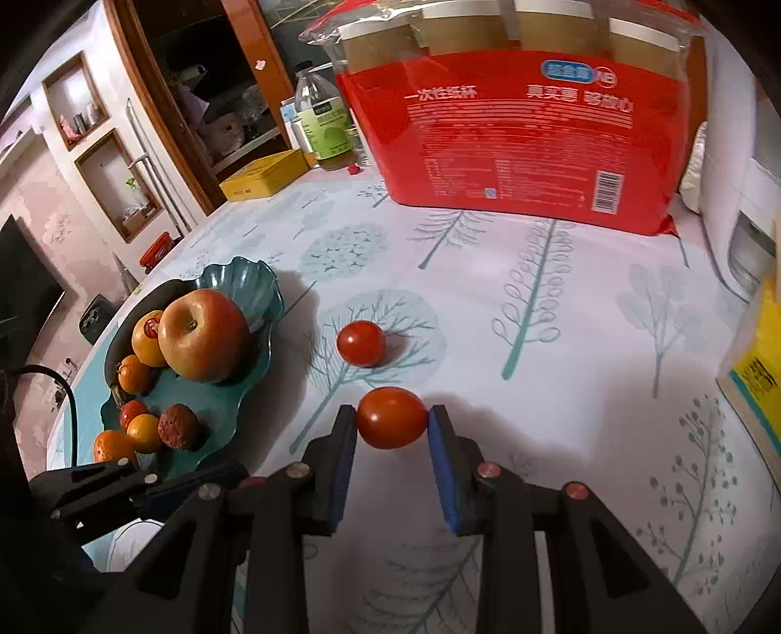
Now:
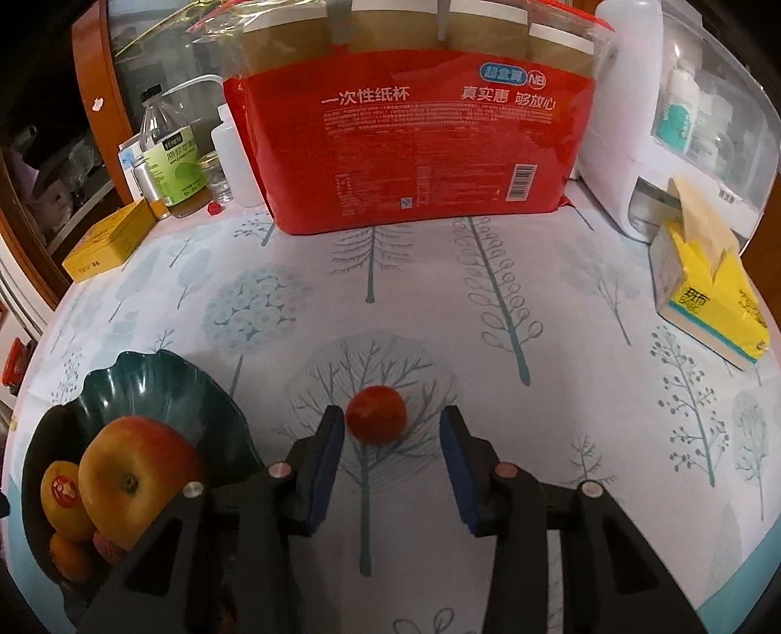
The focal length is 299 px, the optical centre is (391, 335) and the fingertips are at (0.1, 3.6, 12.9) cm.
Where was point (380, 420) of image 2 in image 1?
[361, 347]
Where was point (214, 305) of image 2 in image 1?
[317, 243]
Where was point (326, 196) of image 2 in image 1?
[419, 175]
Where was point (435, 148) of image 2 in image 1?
[509, 143]
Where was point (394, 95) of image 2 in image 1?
[463, 93]
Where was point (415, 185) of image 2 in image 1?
[496, 177]
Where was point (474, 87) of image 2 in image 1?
[540, 85]
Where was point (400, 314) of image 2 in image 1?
[437, 283]
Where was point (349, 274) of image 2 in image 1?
[420, 243]
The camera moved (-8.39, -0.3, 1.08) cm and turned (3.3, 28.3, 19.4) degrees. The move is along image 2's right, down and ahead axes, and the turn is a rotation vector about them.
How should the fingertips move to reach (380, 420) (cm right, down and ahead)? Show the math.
In image 1: (361, 347)
Lens distortion: small
Corrected for the turn = (361, 347) rotated by (-3.3, -28.3, -19.4) degrees = (203, 408)
Disparity in x = 203 - 380 = -177 px
Pixels from centre = 203 - 391 = -188 px
Depth = (focal length · move right - pixels from centre · move ahead) / disparity = (299 · (-8.39) - (-188) · 1.08) / (-177) = (-2508.61 - (-203.04)) / (-177) = -2305.57 / (-177) = 13.0 cm
Right of the camera = (x - centre x) · depth / focal length = (380 - 391) · 13.0 / 299 = -0.5 cm
Down from the camera = (y - centre y) · depth / focal length = (420 - 335) · 13.0 / 299 = 3.7 cm
Offset = (right, down, depth) - fingertips = (-0.5, 3.7, 13.0) - (0.1, 3.6, 12.9) = (-0.6, 0.1, 0.1) cm
Would closing now pinch that exact spot? yes
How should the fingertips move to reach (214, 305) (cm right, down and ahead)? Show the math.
In image 1: (317, 243)
Lens distortion: too large to triangulate
Depth by eye ≈ 19.9 cm
Right of the camera ≈ -13.6 cm
Down from the camera ≈ -2.3 cm
Offset = (right, down, depth) - fingertips = (-13.6, -2.3, 19.9) - (0.1, 3.6, 12.9) = (-13.7, -5.9, 7.0) cm
Would closing now pinch that exact spot? no
